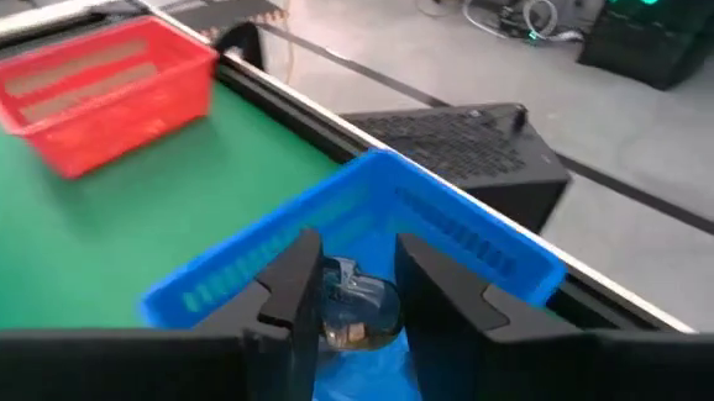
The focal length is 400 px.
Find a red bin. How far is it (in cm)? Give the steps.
Pixel: (78, 125)
Opposite edges: (5, 129), (213, 64)
Size in the image = √((213 - 5)² + (129 - 64)²) = 218 px
Real size ≈ 14.9 cm
Depth = focal length · real size / size in the image = 400 · 14.9 / 218 = 27.3 cm
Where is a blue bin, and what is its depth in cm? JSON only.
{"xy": [381, 199], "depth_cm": 24.9}
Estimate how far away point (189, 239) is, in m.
0.265
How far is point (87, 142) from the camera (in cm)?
29.2
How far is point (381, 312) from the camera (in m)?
0.092
